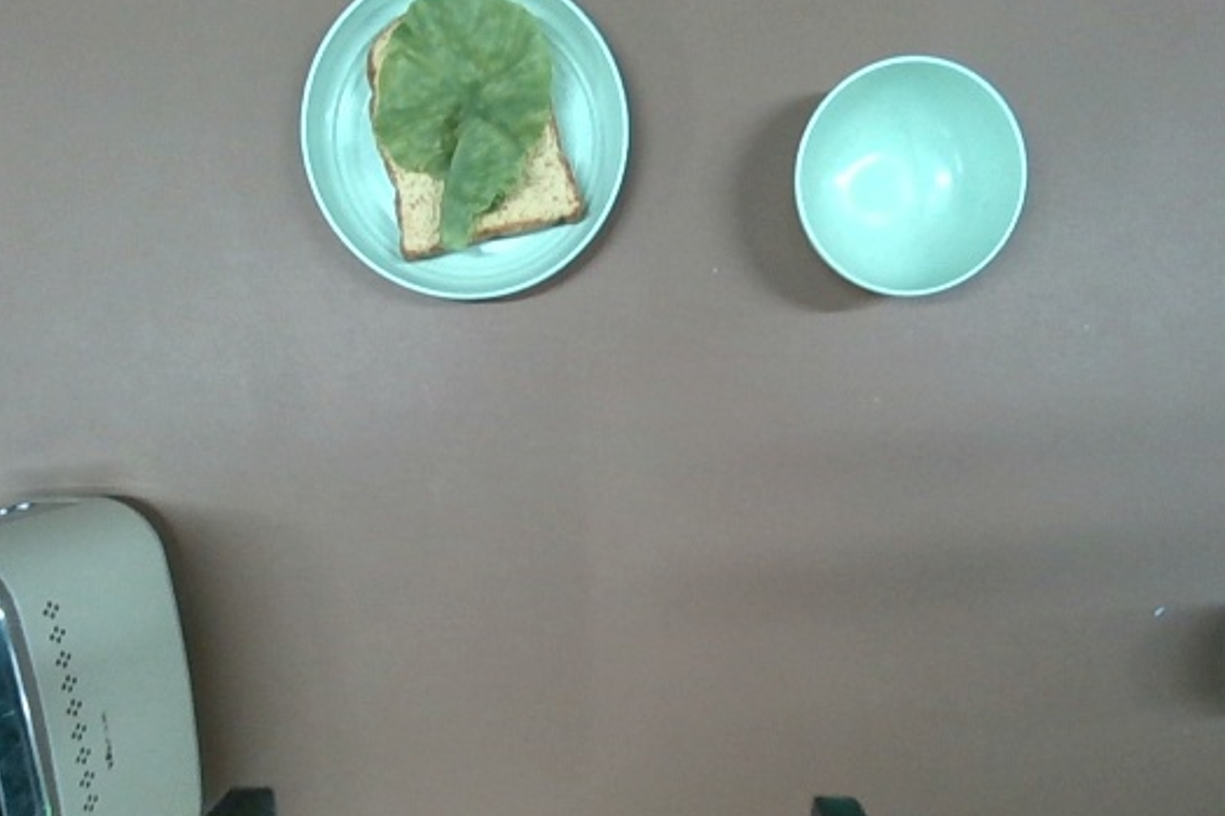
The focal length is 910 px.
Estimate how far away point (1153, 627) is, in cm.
61.5
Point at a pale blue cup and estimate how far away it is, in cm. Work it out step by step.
Pixel: (912, 167)
Endpoints: (911, 57), (911, 295)
Apparent size = 295 - 57 = 238 px
Physical size ~ 13.6 cm
Depth = focal length * physical size / apparent size = 910 * 13.6 / 238 = 52.0 cm
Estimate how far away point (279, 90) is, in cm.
56.3
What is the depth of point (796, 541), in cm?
60.5
